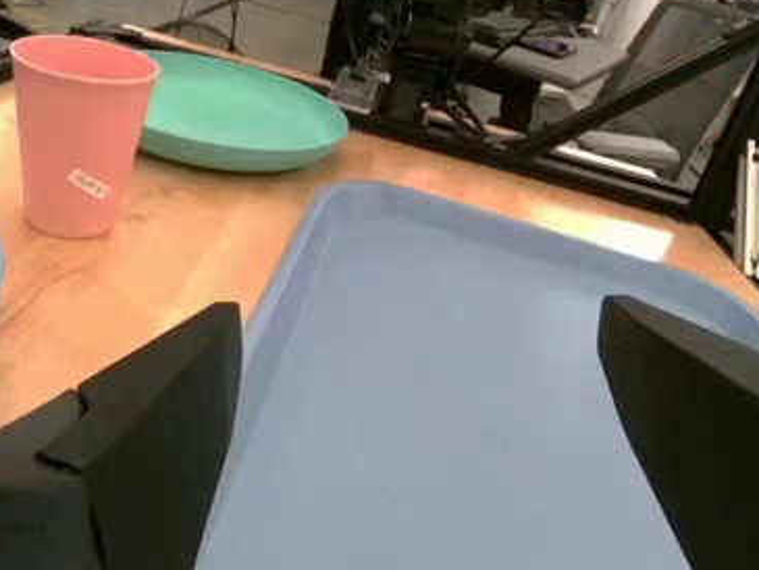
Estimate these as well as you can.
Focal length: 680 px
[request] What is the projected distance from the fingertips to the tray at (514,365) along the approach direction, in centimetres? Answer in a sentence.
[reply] The forward offset of the tray at (514,365) from the gripper's fingertips along the gripper's axis is 26.2 centimetres.
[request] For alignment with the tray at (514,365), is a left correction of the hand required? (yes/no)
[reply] no
